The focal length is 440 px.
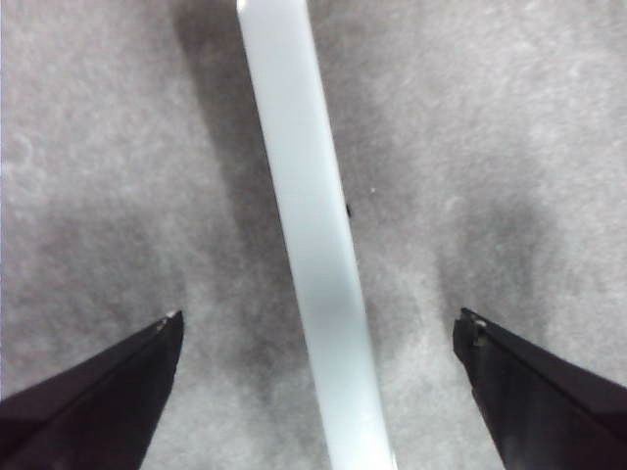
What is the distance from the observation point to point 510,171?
6.02 inches

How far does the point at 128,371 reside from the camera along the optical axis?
0.325 feet

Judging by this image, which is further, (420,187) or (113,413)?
(420,187)

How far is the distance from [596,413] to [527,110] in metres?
0.110

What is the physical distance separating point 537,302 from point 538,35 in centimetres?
9.3

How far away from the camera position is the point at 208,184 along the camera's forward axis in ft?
0.483

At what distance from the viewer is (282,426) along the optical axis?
143 millimetres

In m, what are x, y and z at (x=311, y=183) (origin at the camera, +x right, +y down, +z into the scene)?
(-0.003, -0.015, 0.125)

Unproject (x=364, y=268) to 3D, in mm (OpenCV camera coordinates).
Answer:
(15, 11, 148)

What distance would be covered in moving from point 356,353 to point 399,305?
2.8 centimetres

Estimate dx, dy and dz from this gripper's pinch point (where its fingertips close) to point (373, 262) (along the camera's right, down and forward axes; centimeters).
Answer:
(1.8, -1.8, 1.5)

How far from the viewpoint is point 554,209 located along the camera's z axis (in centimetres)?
15.3

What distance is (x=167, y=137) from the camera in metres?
0.148

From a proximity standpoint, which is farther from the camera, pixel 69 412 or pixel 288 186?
pixel 288 186

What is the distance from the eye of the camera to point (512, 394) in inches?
4.02

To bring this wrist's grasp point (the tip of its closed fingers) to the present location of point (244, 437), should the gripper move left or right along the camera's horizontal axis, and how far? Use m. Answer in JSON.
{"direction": "left", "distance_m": 0.024}

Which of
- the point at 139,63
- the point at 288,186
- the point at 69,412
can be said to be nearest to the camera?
the point at 69,412

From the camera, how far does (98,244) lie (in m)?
0.144

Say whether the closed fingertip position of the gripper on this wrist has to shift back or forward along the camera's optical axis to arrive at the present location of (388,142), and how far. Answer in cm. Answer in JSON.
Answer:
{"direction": "forward", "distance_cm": 1.9}

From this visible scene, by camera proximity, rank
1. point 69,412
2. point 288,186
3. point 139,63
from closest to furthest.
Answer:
1. point 69,412
2. point 288,186
3. point 139,63

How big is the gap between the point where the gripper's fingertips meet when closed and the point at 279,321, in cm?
1.8

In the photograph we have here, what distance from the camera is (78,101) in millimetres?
147

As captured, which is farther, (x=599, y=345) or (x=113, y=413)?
(x=599, y=345)

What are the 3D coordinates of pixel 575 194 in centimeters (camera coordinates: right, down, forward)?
(8.7, -1.4, 15.4)

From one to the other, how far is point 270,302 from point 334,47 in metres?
0.089

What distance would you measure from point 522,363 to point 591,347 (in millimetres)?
71

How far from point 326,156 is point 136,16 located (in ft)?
0.280
